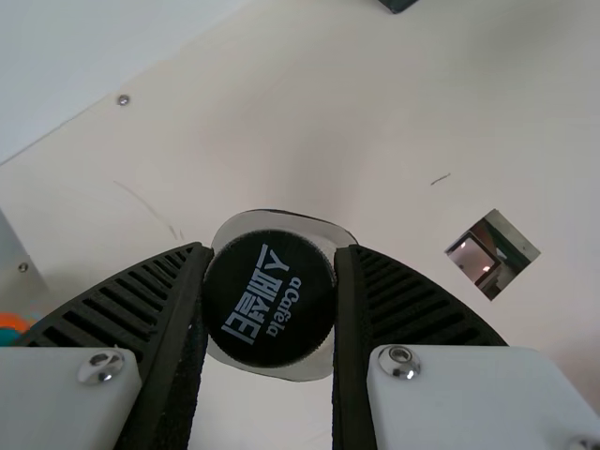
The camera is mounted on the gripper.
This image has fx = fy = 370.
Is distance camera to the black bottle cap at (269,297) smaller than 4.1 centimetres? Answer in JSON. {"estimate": false}
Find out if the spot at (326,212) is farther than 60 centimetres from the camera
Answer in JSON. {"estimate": false}
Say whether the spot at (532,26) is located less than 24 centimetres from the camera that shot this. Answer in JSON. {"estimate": false}
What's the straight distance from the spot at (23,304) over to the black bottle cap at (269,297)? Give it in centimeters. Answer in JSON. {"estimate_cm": 37.2}
